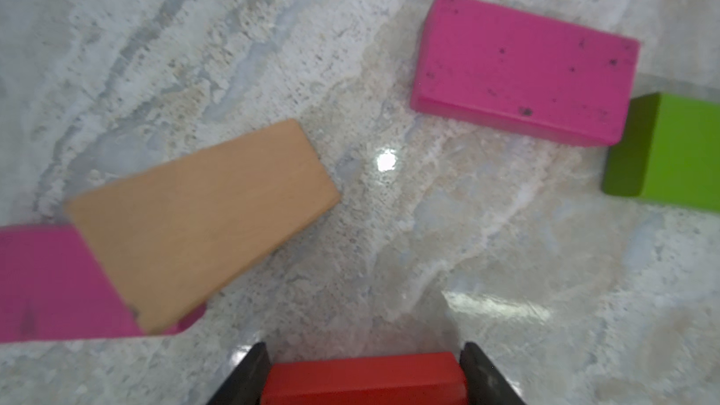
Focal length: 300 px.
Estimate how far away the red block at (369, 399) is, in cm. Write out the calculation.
Actual size ≈ 5.7 cm
Edge pixels: (260, 399), (467, 399)
Apparent size = 467 − 260 = 207 px
Depth = focal length × actual size / apparent size = 300 × 5.7 / 207 = 8.3 cm
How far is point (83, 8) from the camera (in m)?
0.091
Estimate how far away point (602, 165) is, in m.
0.100
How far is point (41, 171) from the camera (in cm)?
9.2
